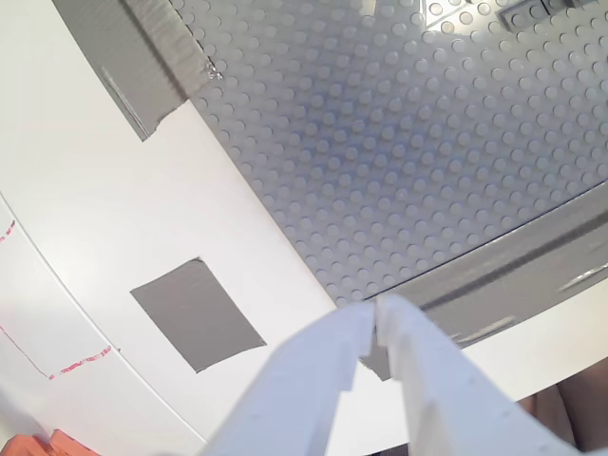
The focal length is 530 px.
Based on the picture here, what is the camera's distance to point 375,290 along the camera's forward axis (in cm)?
22.6

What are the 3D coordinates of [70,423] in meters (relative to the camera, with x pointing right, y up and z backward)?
(-0.205, -0.168, -0.317)

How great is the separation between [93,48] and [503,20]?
0.171 meters

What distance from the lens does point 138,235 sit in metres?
0.233

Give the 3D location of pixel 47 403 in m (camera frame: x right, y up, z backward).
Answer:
(-0.223, -0.152, -0.312)

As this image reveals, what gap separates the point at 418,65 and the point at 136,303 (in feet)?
0.597

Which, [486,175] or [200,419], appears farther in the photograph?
[200,419]

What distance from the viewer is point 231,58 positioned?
7.53 inches

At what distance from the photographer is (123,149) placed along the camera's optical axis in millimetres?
215

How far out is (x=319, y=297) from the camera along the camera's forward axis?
0.770 ft

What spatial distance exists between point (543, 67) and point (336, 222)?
0.106 metres

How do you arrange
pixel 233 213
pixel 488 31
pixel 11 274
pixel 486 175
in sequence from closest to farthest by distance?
pixel 488 31 < pixel 486 175 < pixel 233 213 < pixel 11 274

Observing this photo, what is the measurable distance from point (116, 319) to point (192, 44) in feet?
0.515

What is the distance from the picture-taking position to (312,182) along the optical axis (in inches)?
8.26

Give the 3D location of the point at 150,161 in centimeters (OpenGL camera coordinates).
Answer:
(-8.0, 2.0, -21.6)

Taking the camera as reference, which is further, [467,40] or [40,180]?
[40,180]

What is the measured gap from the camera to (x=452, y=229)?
0.210 m

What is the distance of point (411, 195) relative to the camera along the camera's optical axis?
20.7 cm

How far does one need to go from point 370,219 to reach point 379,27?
7.9 cm

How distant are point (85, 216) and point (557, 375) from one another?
25.9 cm

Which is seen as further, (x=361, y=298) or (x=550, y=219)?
(x=361, y=298)

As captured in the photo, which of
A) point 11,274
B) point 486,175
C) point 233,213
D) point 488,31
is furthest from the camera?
point 11,274

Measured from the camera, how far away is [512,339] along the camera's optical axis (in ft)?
0.762
